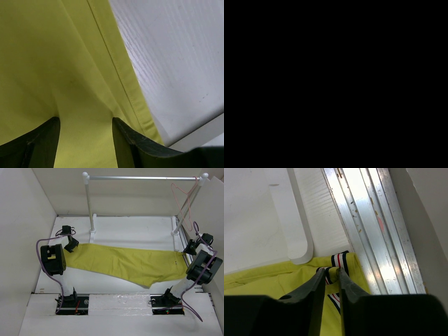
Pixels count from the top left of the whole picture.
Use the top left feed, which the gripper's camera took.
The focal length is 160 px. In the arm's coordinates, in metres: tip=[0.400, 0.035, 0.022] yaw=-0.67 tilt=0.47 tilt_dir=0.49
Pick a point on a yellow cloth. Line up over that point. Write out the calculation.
Yellow cloth: at (19, 62)
Spot straight below the gripper: (84, 117)
Offset right in the picture ≈ -0.048 m
Offset up in the picture ≈ 0.053 m
Picture right, in the arm's axes = (cos(yaw), sin(yaw)) = (cos(-0.67), sin(-0.67)) = (0.784, -0.621)
Picture up, in the arm's axes = (-sin(yaw), cos(yaw)) = (0.621, 0.784)
Move = offset right × picture right + offset up × picture up = -0.048 × (0.784, -0.621) + 0.053 × (0.621, 0.784) = (-0.005, 0.071) m
New position = tip + move = (0.400, 0.035) + (-0.005, 0.071) = (0.395, 0.106) m
Length of the move = √((-0.005)² + 0.071²) = 0.071 m
Lined up before moving (within 0.02 m)? 0.071 ≥ 0.02, so no
